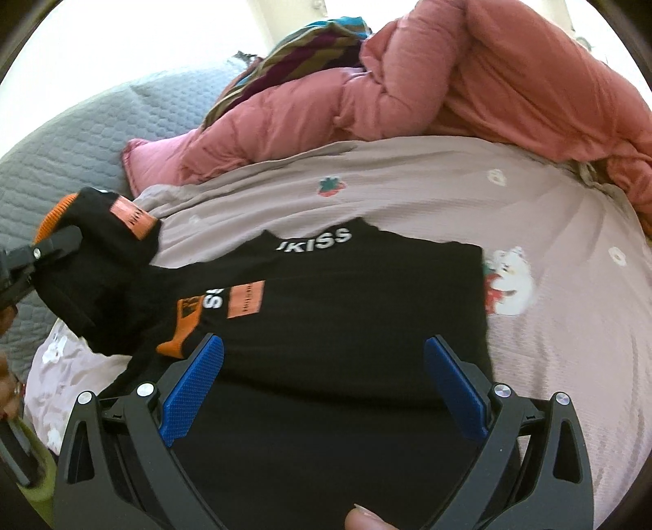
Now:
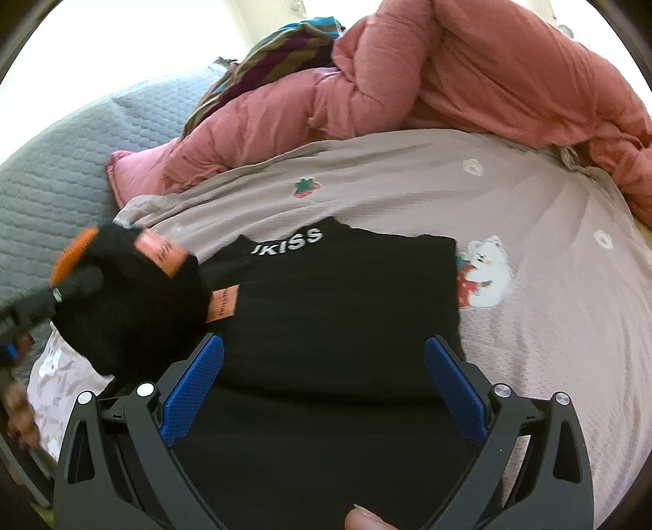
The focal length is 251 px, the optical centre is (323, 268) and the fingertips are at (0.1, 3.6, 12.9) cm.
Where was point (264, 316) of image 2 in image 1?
[291, 315]
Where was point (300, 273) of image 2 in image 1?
[325, 273]
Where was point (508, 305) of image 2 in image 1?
[531, 314]
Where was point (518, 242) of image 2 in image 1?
[540, 254]
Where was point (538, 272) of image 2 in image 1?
[559, 284]
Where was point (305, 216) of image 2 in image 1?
[331, 215]
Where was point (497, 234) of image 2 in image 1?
[521, 245]
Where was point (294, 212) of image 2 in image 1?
[320, 211]
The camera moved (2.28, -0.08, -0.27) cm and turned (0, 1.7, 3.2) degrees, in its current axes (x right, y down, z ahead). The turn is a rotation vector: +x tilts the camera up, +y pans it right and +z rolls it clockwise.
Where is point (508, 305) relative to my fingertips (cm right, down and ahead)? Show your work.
Match in image 1: (531, 314)
Lens distortion: too large to triangulate
Estimated depth ≈ 17.6 cm
Right of the camera ≈ 16.4 cm
Down from the camera ≈ 3.3 cm
Offset = (right, down, depth) - fingertips = (16.4, 3.3, 17.6) - (0.1, 3.6, 12.9) = (16.3, -0.3, 4.7) cm
Would closing now pinch that exact spot? no
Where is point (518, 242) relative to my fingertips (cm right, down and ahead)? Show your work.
Match in image 1: (540, 254)
Lens distortion: too large to triangulate
Estimated depth ≈ 21.2 cm
Right of the camera ≈ 21.4 cm
Down from the camera ≈ -2.8 cm
Offset = (right, down, depth) - fingertips = (21.4, -2.8, 21.2) - (0.1, 3.6, 12.9) = (21.3, -6.4, 8.3) cm
Would closing now pinch that exact spot? no
